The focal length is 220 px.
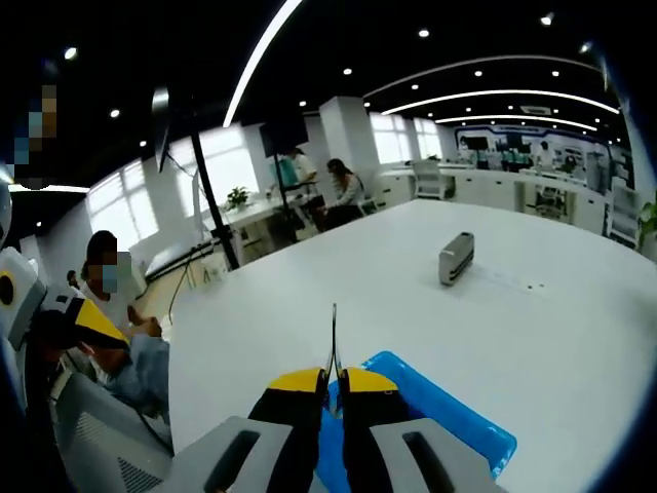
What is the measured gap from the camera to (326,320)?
0.34 metres

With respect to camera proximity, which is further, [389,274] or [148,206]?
[148,206]

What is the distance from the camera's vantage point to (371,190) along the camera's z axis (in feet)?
7.92

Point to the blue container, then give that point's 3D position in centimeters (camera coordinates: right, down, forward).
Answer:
(451,412), at (10.0, 12.4, 12.8)

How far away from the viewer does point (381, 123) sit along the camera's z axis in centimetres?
460.5

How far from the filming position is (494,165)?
3636 millimetres

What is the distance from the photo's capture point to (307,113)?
155.27 inches

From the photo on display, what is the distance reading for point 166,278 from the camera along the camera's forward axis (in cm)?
318.5

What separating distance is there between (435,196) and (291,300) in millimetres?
2681

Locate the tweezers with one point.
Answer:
[335, 344]

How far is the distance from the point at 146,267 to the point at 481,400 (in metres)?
4.70

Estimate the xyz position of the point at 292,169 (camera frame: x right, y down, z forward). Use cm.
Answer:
(-32.6, -77.9, 166.7)

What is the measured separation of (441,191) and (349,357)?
2.74 meters

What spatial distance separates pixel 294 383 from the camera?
8.0 cm

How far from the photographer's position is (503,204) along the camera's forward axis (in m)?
1.73

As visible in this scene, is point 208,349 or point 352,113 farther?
point 352,113

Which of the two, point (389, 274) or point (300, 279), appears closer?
point (389, 274)

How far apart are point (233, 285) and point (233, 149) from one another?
4121 millimetres

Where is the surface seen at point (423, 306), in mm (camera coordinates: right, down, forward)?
(148, 69, 322)
